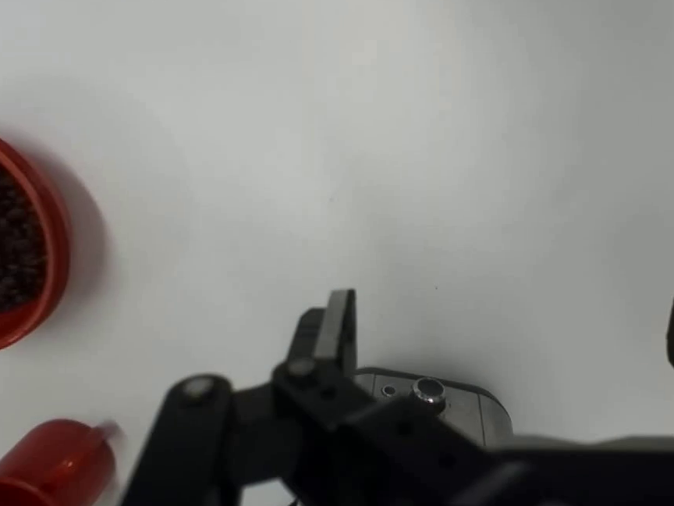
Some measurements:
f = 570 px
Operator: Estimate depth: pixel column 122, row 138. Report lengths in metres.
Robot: Approx. 0.431m
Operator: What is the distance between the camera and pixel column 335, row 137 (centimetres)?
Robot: Approx. 40.2cm
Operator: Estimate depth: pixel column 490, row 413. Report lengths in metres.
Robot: Approx. 0.396m
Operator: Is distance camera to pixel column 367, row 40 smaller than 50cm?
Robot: Yes
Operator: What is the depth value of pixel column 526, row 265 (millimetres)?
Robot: Approx. 407mm
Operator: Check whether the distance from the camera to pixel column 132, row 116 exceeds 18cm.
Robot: Yes
